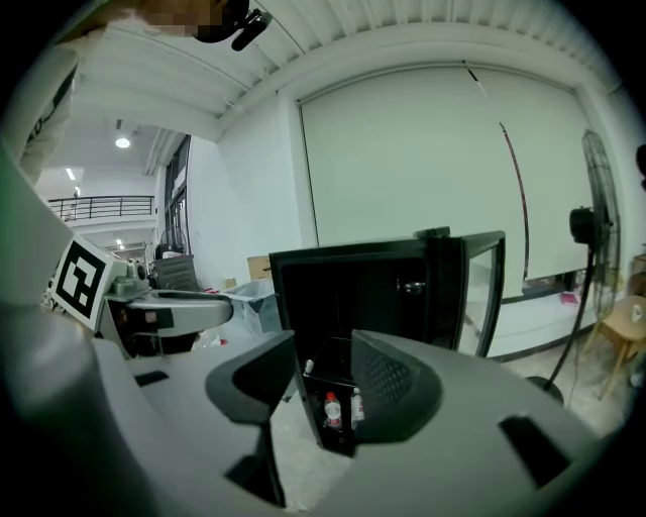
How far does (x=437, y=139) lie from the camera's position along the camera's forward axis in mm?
767

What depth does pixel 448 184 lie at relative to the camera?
80.3 cm

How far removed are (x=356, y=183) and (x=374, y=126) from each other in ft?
1.619

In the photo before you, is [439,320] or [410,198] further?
[410,198]

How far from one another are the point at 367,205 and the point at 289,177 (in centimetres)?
65.3

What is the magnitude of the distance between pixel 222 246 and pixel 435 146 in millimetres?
2255

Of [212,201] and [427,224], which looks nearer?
[427,224]

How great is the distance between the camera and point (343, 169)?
3.619 feet

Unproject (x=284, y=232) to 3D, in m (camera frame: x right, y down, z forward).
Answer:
(-0.308, -0.186, 1.203)

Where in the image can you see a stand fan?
(580, 224)

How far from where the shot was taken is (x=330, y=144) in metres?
1.113

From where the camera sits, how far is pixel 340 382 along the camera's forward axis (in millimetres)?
365

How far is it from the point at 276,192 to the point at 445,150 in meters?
1.334

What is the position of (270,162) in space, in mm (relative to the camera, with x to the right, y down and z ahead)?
(-459, -825, 1180)

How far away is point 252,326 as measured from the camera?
0.757 m

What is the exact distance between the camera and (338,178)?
1132 mm

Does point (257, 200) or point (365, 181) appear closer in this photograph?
point (365, 181)

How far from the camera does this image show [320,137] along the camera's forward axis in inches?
44.82
